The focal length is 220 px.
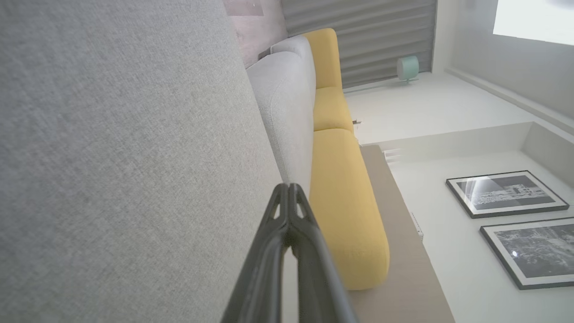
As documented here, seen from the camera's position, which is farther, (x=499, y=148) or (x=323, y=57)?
(x=323, y=57)

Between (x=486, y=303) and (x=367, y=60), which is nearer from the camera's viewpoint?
(x=486, y=303)

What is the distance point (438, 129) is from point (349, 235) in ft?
5.75

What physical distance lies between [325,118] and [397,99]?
1.46 m

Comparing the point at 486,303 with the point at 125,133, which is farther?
the point at 486,303

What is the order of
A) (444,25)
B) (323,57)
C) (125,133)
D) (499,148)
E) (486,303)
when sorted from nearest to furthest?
(125,133) → (486,303) → (499,148) → (323,57) → (444,25)

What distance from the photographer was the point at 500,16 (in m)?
2.11

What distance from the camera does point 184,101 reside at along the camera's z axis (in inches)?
7.65

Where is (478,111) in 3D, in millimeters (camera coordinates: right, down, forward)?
(1930, -602, 2139)

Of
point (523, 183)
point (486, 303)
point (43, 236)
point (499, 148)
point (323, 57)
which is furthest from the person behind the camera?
point (323, 57)

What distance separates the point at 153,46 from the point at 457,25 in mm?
4142

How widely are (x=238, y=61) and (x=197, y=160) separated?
21.6cm

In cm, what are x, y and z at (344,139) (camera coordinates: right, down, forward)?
(41.9, -23.1, 159.7)

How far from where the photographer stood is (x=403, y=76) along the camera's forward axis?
3.25m

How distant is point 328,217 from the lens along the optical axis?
99.6 cm

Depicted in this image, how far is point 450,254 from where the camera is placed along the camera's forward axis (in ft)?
4.16

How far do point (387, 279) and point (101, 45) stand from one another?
1214 mm

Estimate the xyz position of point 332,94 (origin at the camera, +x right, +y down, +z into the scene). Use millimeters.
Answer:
(515, -860, 2452)

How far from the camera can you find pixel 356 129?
7.731 ft

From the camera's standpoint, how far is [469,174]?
5.968 ft

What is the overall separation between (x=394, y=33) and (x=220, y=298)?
4.00m

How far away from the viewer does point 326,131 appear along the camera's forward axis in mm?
1762

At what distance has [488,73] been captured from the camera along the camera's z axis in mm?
2552
